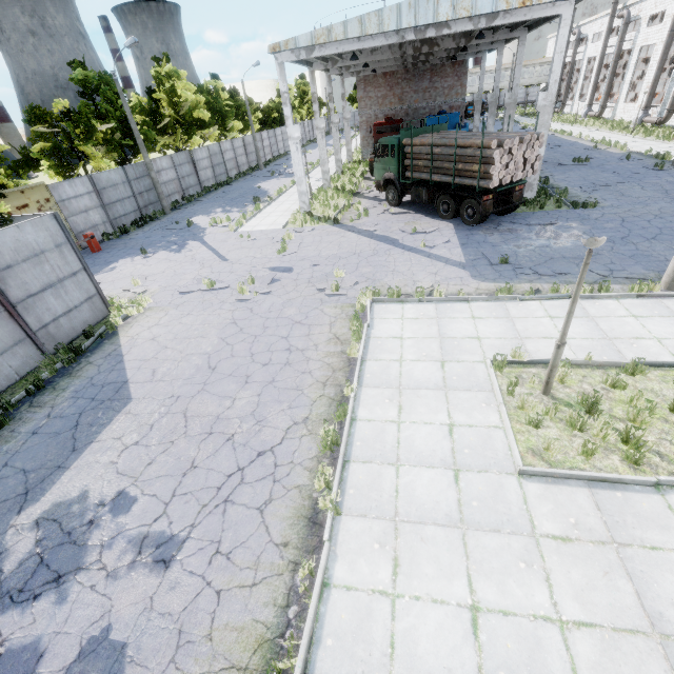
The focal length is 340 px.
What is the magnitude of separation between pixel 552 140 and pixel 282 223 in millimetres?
31732

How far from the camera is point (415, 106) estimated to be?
3406cm

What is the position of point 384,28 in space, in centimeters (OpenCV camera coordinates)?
(219, -1410, 1543)

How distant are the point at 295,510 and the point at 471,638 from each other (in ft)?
9.53

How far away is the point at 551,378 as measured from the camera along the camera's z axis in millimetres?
6789

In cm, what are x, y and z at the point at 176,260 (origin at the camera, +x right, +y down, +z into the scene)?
(-812, -386, 1703)

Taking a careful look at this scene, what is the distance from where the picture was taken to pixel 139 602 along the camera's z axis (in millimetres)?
4805

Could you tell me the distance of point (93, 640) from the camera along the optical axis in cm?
450

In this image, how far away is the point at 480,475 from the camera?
5777 millimetres

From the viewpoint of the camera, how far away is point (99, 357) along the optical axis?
10.3m

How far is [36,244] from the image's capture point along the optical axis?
10211mm

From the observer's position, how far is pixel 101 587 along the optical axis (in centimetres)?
503

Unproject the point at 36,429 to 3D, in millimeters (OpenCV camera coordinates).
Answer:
(-7158, 2194, 8023)

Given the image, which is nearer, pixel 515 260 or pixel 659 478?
pixel 659 478

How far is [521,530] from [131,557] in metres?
6.04

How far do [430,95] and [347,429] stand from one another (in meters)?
38.1

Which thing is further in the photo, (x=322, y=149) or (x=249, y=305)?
(x=322, y=149)

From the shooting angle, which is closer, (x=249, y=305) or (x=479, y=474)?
(x=479, y=474)

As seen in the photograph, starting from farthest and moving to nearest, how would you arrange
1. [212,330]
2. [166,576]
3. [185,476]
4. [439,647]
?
[212,330] → [185,476] → [166,576] → [439,647]

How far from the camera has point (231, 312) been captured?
1177cm

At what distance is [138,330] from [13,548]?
23.1ft

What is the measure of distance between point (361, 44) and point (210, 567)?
2096 cm

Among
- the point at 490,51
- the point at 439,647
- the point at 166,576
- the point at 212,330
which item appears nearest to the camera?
the point at 439,647
